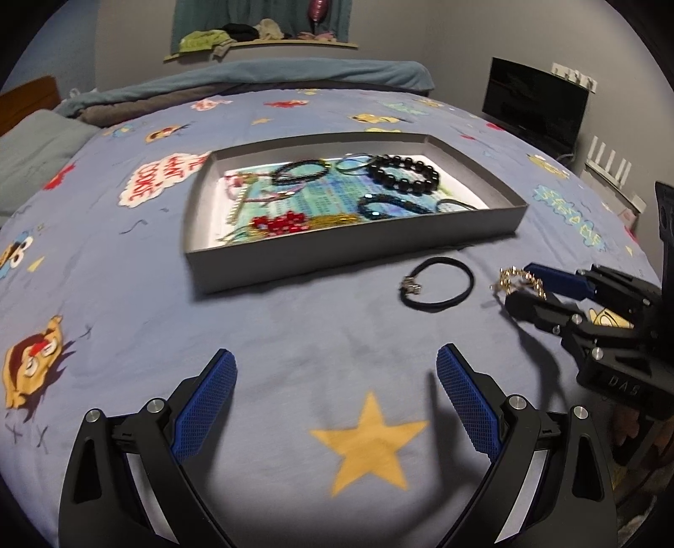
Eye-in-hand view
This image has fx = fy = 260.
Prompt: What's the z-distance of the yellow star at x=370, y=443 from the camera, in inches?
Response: 3.9 in

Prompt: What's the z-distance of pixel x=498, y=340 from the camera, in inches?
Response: 5.2 in

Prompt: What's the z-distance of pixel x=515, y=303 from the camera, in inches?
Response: 5.1 in

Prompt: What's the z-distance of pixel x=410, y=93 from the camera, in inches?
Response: 38.3 in

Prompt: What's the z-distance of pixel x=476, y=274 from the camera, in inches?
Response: 6.7 in

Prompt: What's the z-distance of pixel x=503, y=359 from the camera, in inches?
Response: 4.8 in

